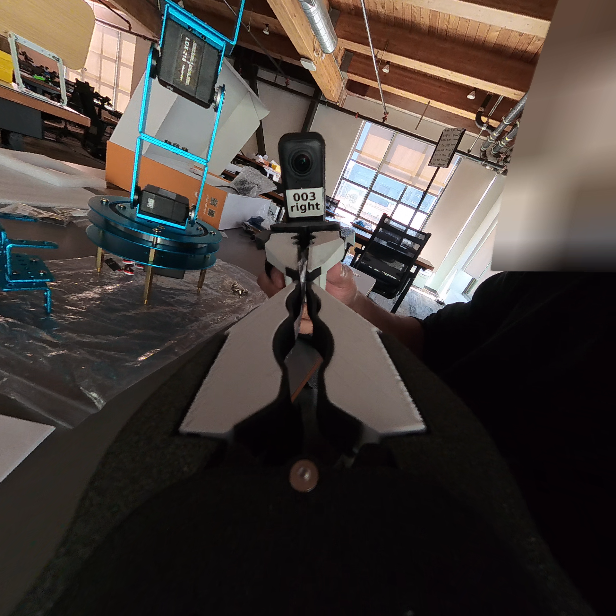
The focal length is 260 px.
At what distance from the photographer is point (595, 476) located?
0.507 ft

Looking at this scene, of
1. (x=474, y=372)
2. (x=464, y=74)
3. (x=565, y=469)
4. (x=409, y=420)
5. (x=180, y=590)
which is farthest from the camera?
(x=464, y=74)

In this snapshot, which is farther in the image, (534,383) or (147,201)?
(147,201)

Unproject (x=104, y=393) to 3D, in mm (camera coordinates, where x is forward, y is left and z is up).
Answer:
(163, 129, -54)

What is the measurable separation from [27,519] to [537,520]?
273 mm

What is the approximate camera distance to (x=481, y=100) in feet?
13.621

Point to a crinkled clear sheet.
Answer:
(99, 333)

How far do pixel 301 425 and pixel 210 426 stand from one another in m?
0.156

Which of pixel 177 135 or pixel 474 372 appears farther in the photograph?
pixel 177 135

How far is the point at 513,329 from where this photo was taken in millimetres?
252

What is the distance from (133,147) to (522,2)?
397.8 cm

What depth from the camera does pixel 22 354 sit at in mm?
164

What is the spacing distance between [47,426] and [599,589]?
0.986 feet

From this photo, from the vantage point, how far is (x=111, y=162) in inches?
22.60

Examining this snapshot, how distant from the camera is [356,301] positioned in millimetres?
354

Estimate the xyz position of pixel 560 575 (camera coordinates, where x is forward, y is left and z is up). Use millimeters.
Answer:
(43, -42, -44)

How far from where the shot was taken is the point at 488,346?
0.269m

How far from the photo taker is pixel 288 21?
3377 millimetres
